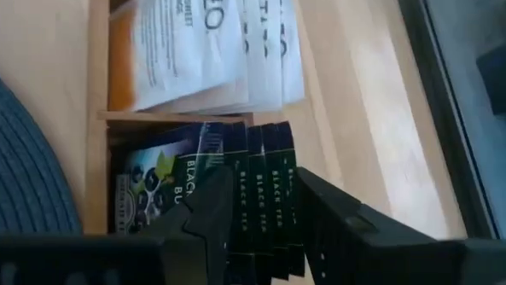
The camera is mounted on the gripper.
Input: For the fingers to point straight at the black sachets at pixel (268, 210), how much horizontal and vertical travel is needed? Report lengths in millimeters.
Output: right 4, down 12
